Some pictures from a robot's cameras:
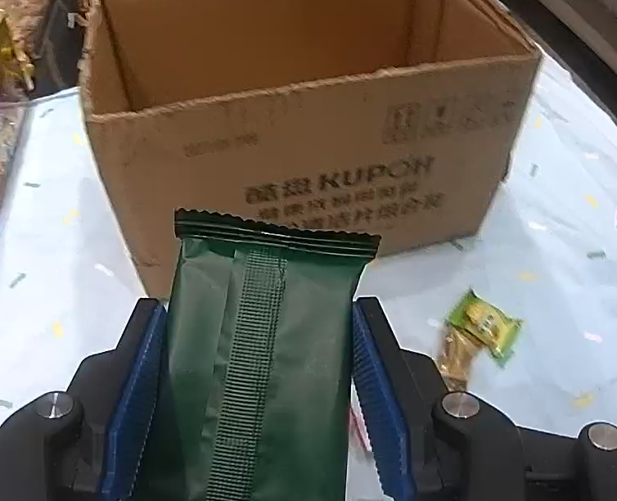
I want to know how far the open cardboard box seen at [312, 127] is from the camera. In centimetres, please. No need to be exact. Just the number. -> 22
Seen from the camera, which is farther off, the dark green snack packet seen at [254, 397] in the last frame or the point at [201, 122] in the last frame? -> point at [201, 122] in the last frame
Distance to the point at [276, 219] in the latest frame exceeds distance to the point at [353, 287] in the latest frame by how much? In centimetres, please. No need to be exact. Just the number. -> 15
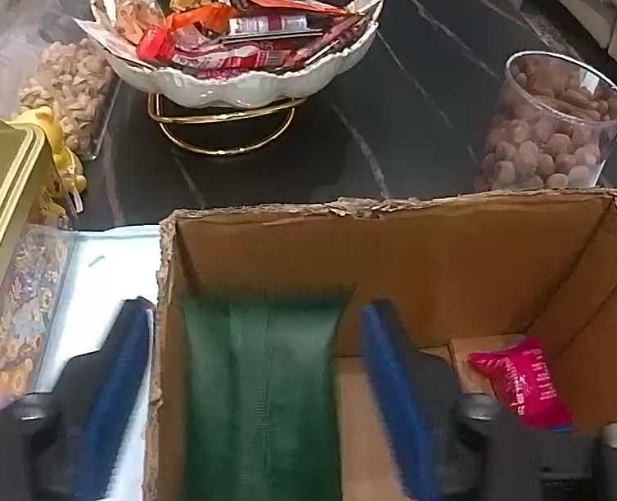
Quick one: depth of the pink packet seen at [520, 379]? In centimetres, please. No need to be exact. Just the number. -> 28
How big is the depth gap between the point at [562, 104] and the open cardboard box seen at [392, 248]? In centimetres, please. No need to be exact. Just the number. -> 10
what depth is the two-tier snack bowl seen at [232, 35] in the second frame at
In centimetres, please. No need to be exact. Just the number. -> 38
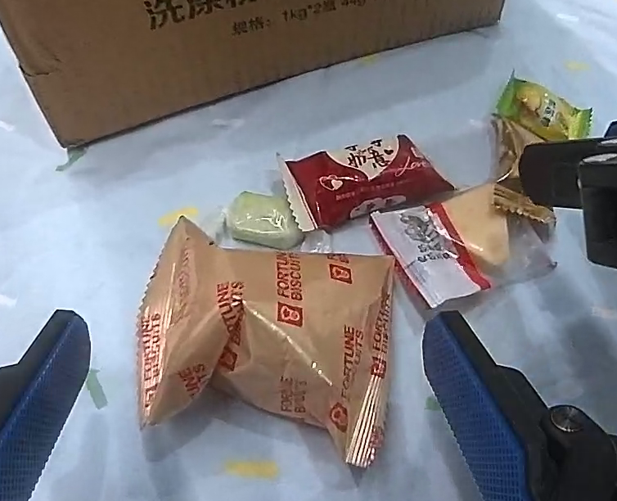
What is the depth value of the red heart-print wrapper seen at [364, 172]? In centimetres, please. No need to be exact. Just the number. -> 17
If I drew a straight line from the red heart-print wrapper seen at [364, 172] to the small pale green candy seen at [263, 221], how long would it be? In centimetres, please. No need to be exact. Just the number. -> 4
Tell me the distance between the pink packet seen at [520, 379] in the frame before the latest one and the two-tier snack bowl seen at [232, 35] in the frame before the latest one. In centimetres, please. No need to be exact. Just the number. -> 33
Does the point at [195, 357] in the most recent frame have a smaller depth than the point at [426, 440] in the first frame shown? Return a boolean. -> False
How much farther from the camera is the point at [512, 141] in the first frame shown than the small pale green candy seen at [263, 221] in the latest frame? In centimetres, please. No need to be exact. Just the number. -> 10
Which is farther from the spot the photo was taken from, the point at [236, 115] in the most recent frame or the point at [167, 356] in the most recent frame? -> point at [236, 115] in the most recent frame
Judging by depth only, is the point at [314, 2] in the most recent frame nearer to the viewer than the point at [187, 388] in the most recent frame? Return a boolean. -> False
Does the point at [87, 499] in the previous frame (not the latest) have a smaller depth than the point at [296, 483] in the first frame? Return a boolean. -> True
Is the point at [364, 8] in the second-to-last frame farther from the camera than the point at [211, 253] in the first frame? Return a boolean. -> True
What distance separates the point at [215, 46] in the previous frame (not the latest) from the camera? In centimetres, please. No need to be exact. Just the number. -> 39
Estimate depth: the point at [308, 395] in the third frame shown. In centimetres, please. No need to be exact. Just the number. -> 13
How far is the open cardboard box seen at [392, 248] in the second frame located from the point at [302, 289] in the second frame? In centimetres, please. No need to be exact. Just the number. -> 5
